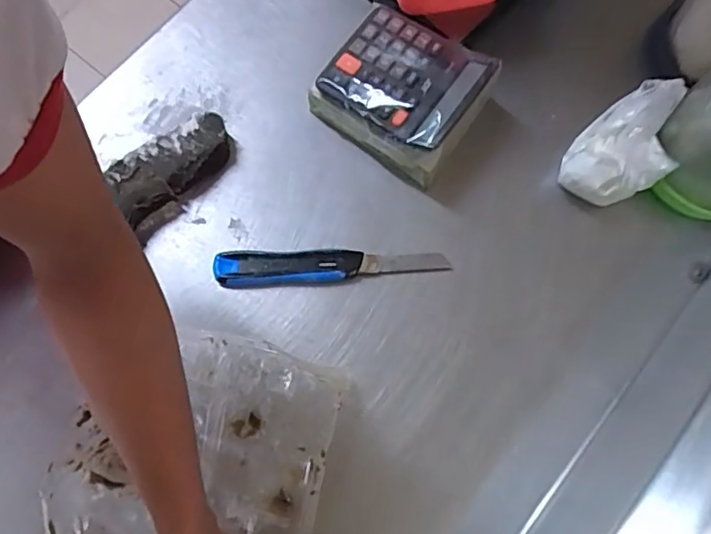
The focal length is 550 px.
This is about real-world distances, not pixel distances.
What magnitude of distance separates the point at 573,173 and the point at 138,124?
46.7cm

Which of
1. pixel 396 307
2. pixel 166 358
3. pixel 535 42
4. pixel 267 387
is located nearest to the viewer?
pixel 166 358

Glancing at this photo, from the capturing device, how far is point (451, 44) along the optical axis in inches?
22.45

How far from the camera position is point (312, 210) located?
59.2 cm

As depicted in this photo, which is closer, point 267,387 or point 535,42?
point 267,387

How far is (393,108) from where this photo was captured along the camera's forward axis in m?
0.557

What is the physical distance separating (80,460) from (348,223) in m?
0.344

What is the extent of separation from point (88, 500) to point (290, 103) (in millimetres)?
452

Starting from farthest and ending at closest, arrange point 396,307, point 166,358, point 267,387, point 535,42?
point 535,42 > point 396,307 > point 267,387 > point 166,358

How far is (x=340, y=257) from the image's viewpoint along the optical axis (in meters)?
0.561

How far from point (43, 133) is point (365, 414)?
0.386m

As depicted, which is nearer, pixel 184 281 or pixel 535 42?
pixel 184 281

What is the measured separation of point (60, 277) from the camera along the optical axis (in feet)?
1.104

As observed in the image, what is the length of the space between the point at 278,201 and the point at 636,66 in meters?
0.454

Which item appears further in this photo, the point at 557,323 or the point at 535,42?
the point at 535,42

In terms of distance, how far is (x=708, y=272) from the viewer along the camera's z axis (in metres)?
0.591

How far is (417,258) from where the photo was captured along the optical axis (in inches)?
22.85

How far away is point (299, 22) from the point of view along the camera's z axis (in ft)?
2.100

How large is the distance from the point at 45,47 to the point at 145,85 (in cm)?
38.9

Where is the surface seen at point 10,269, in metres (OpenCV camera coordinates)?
(-0.348, 0.002, 0.537)

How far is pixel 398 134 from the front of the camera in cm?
54.9

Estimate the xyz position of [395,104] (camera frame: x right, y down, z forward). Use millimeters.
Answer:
(40, -165, 559)

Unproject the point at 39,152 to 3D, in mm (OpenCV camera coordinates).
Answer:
(-156, -56, 263)
